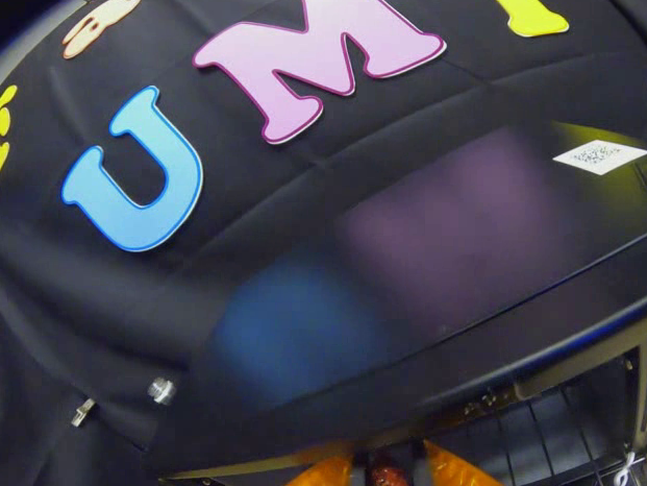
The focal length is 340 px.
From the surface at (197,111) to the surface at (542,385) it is 63.4 centimeters.
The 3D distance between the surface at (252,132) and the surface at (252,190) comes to 11.5 centimeters.
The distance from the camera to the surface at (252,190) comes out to 58.3 centimeters.
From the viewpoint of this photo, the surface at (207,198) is 59.3 centimeters away.
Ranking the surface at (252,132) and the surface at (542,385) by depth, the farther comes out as the surface at (252,132).
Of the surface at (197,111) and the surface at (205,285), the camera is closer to the surface at (197,111).
